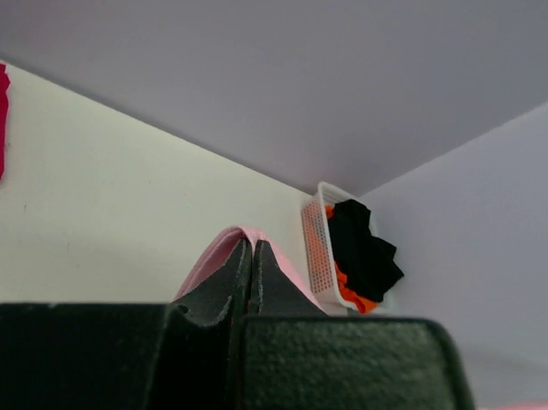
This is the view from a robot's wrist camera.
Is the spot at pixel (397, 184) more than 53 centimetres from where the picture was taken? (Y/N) Y
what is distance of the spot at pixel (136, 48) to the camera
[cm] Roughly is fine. about 61 centimetres
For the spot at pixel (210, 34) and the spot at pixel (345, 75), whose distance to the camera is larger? the spot at pixel (345, 75)
